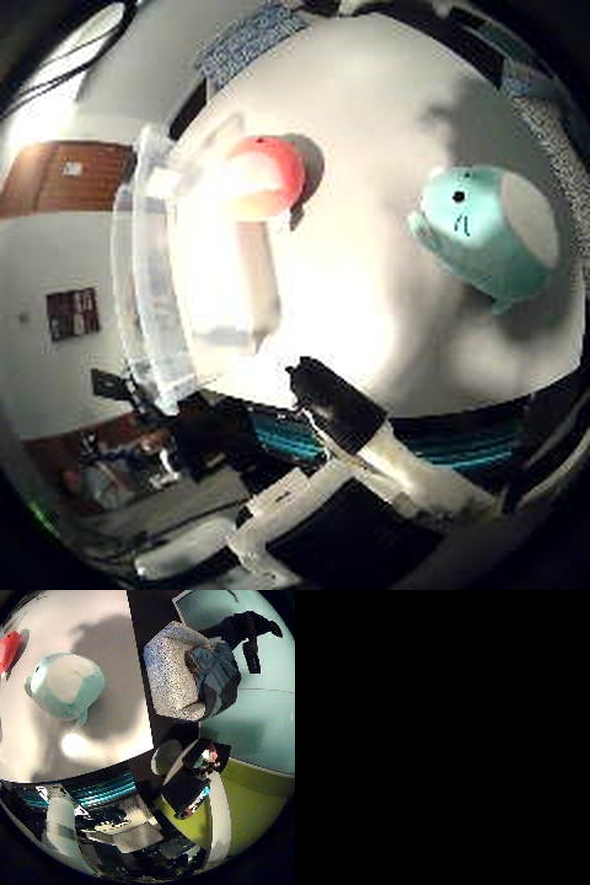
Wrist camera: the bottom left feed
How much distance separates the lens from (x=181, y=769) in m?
0.909

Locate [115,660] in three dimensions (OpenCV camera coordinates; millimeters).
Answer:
(-73, -172, 156)

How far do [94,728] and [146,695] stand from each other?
972mm

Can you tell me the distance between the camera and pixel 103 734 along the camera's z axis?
0.202 m

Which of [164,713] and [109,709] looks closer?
[109,709]

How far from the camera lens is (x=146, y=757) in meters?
1.298

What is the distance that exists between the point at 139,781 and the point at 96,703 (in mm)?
1411

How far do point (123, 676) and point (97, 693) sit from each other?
0.087 m

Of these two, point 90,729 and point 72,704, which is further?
point 90,729

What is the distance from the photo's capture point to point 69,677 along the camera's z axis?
0.233 feet

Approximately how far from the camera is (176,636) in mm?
452

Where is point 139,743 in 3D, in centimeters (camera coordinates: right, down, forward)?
(-2.2, 1.6, 25.7)

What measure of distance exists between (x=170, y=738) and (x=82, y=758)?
130.8cm

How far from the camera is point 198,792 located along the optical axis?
23.82 inches

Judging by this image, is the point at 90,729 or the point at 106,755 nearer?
the point at 90,729

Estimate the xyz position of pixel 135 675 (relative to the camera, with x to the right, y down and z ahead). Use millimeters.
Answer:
(-28, -151, 192)

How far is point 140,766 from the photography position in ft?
4.247

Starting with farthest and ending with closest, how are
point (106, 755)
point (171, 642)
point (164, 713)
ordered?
point (164, 713) → point (171, 642) → point (106, 755)

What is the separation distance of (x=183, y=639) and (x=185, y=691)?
0.520 meters

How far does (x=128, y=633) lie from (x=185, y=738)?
164.8 cm

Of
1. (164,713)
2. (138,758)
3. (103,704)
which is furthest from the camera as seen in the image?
(138,758)

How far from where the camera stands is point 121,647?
14.7 centimetres

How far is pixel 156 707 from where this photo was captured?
39.64 inches
